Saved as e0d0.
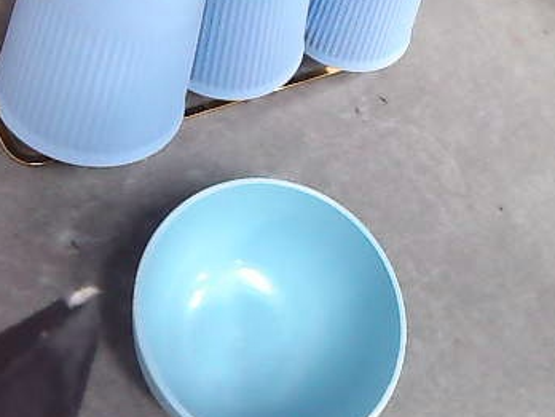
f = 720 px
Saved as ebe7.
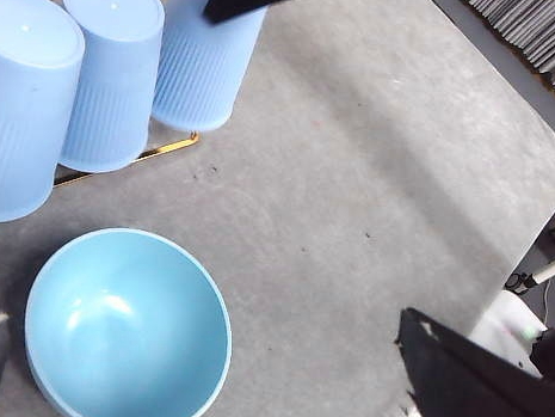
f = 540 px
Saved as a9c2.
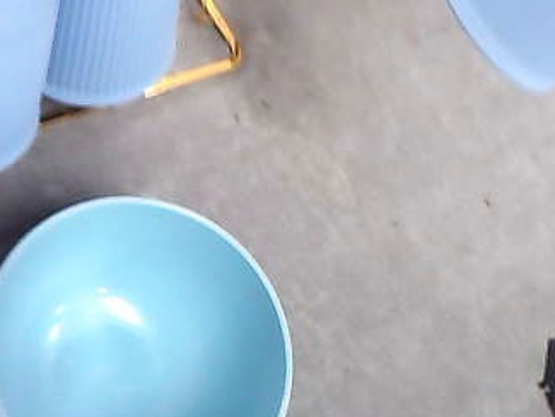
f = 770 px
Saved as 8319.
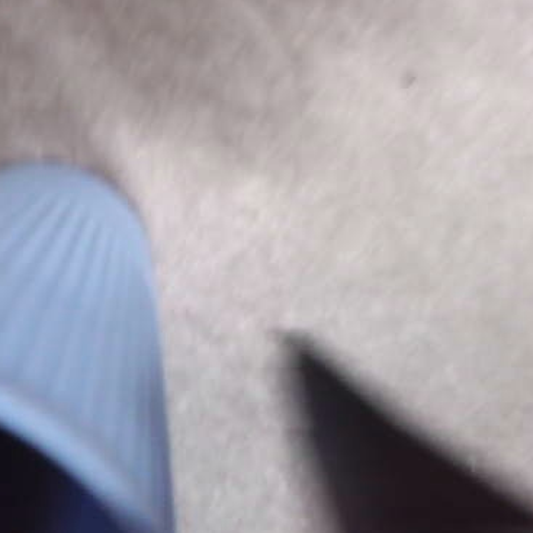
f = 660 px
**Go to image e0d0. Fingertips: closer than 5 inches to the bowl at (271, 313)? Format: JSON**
{"result": false}

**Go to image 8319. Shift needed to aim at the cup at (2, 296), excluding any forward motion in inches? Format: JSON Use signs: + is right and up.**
{"right_in": -1.4, "up_in": 0.3}

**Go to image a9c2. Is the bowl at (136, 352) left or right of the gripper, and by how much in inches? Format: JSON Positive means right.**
{"right_in": -2.3}

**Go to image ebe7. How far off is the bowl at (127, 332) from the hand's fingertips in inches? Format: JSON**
{"result_in": 9.4}

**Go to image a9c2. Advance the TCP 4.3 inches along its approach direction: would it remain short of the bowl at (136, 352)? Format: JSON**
{"result": true}

